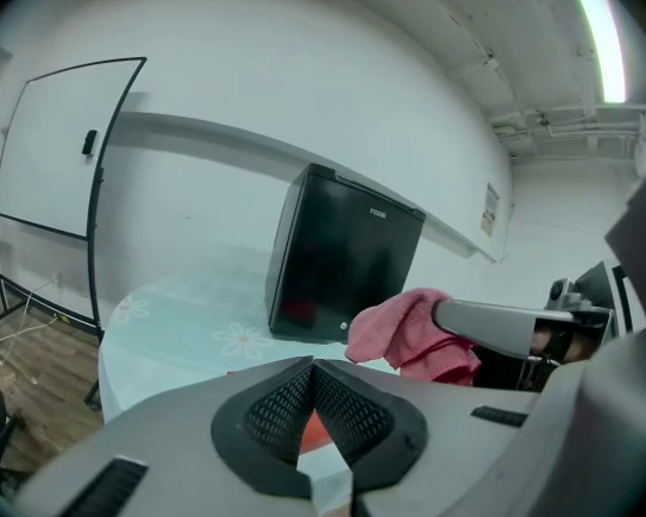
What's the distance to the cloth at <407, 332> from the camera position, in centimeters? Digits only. 14.0
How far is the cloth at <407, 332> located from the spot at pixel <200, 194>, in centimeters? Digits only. 108.0
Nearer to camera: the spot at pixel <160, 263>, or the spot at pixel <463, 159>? spot at pixel <160, 263>
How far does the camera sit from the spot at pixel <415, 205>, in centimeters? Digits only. 117.8
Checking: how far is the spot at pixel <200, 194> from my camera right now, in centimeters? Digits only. 82.2
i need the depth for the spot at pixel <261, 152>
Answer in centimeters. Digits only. 88.7
